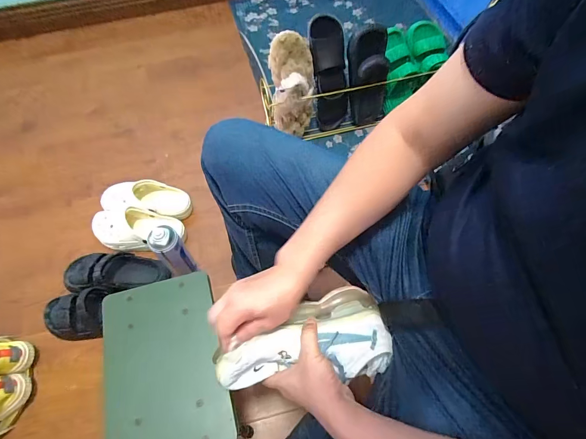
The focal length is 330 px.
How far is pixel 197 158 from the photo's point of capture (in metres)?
1.12

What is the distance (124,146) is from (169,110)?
0.682 feet

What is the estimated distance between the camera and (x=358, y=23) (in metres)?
1.46

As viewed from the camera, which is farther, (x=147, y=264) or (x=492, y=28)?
(x=147, y=264)

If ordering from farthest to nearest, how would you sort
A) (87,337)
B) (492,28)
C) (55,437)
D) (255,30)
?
(255,30)
(87,337)
(55,437)
(492,28)

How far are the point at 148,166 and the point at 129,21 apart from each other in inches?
34.38

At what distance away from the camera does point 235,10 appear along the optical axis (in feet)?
4.98

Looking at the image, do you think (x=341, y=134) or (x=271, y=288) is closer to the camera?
(x=271, y=288)

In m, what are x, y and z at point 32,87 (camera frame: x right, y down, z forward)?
(-0.998, -0.502, 1.251)

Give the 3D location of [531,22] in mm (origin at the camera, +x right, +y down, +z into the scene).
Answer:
(169, -139, 251)

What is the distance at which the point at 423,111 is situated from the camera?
37.5cm

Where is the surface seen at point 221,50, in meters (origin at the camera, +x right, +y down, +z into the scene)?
(-0.288, -0.677, 1.354)

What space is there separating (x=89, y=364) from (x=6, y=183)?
67.8 cm

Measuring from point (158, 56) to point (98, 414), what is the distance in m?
1.30

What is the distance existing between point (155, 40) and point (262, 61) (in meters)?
0.46

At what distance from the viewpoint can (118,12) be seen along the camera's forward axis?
149.7cm

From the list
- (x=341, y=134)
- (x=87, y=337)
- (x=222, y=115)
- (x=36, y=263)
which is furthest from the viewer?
(x=222, y=115)

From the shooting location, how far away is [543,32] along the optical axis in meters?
0.24

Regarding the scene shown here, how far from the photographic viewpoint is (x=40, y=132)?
45.36 inches

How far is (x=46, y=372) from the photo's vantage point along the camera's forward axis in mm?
772

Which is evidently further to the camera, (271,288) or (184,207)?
(184,207)

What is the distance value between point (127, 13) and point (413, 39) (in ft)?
4.19

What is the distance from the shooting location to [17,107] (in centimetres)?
120.7
